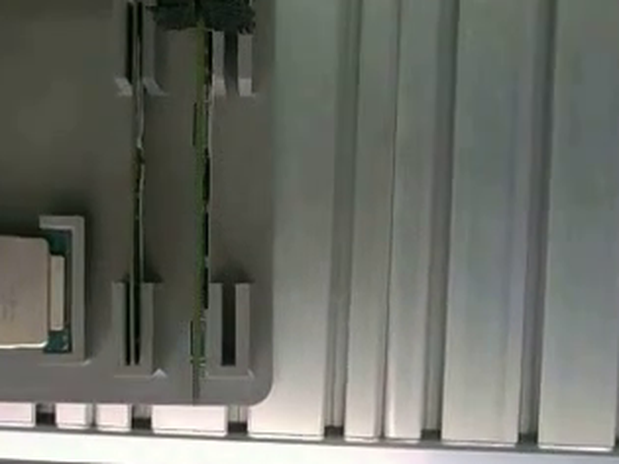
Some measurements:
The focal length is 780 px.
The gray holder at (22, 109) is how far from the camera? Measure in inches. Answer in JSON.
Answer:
{"estimate_in": 12.0}
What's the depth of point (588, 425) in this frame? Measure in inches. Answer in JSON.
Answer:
{"estimate_in": 12.6}
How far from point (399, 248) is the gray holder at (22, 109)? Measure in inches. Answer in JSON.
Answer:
{"estimate_in": 6.4}
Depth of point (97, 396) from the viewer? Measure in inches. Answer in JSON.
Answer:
{"estimate_in": 11.9}
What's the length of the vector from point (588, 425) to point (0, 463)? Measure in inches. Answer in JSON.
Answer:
{"estimate_in": 9.7}
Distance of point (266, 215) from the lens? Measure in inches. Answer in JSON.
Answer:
{"estimate_in": 12.2}
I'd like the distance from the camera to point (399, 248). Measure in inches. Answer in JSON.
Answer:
{"estimate_in": 12.6}
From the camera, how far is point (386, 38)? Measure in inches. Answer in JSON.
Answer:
{"estimate_in": 12.8}
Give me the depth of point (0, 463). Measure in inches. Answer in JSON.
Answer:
{"estimate_in": 12.3}
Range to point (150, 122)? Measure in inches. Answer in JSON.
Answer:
{"estimate_in": 12.1}
